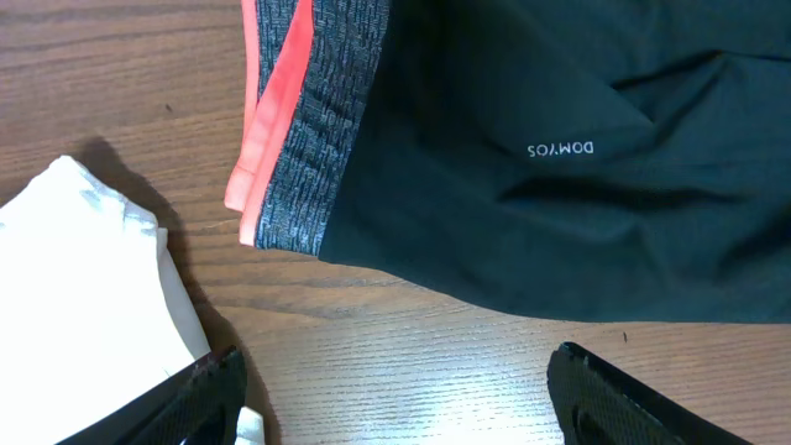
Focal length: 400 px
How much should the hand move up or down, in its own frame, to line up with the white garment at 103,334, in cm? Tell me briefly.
You'd move 7.8 cm down.
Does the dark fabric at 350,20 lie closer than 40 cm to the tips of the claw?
yes
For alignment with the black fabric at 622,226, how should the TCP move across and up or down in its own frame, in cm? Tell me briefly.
It's 13.0 cm to the right and 3.2 cm down.
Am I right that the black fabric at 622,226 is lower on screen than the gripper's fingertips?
No.
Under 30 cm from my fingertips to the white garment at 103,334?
yes
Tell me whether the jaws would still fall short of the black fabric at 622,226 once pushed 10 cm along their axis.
yes
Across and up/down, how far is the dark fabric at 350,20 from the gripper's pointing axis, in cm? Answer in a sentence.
Move the gripper 2.8 cm to the left and 7.6 cm up.
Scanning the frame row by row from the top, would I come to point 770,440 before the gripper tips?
No.
